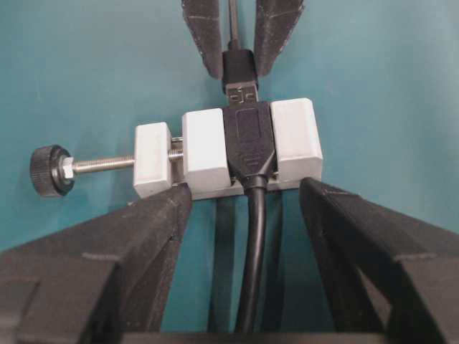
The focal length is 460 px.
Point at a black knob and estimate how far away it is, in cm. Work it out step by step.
Pixel: (50, 183)
Edge pixels: (47, 146), (54, 196)
Span in the image = sqrt((54 - 47)^2 + (196 - 146)^2) = 50 px
True span: about 1.6 cm
Distance = focal length * true span / span in the image = 460 * 1.6 / 50 = 14.7 cm
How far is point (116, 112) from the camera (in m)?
0.17
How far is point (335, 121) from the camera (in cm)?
15.7
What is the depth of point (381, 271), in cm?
8.3
